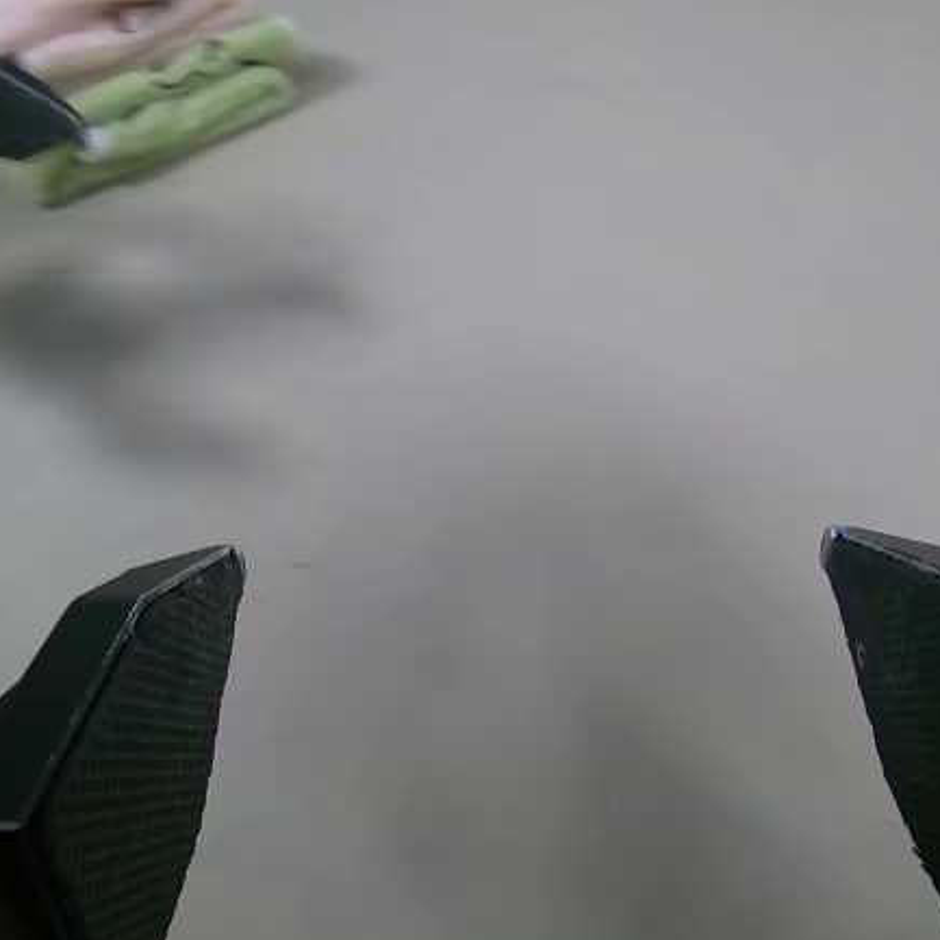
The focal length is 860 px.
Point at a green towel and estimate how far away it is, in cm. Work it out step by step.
Position in the image: (166, 131)
Opposite edges: (29, 190), (287, 76)
Apparent size = sqrt((287 - 29)**2 + (190 - 76)**2) = 282 px
Real size ~ 15.3 cm
Distance from the camera = focal length * real size / apparent size = 860 * 15.3 / 282 = 46.7 cm
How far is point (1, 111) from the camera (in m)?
0.241
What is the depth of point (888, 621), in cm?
8.9
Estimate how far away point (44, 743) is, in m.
0.061
